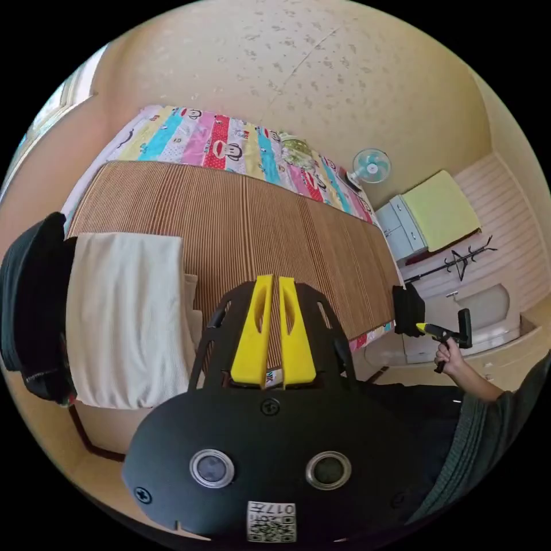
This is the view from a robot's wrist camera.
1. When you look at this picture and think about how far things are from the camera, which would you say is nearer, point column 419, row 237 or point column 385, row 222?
point column 419, row 237
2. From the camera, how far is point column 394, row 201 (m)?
approximately 2.151 m
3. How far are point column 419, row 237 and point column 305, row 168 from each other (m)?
approximately 2.091 m
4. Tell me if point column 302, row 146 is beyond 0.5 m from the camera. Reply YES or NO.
YES
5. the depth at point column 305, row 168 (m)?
approximately 1.073 m
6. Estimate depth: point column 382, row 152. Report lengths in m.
approximately 1.105 m
